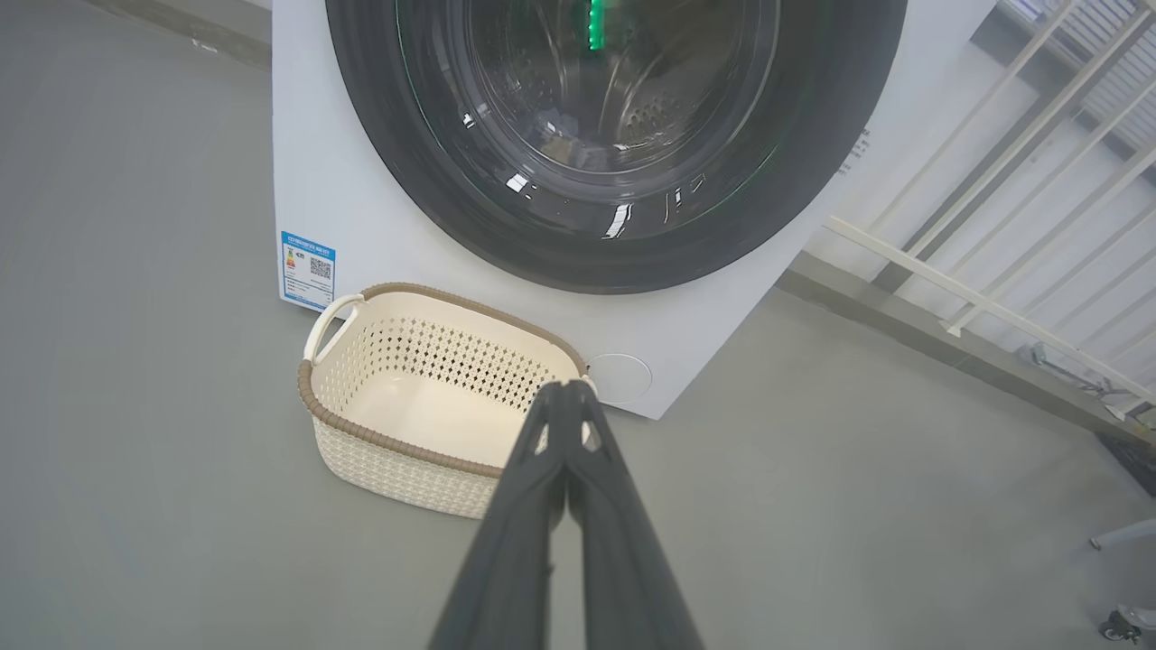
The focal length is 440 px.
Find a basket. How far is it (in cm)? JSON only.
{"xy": [423, 380], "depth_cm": 59.4}
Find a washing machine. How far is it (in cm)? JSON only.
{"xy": [580, 161], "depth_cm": 48.3}
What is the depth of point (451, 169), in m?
0.44
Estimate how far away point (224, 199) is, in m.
0.70
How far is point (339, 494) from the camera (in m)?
0.46
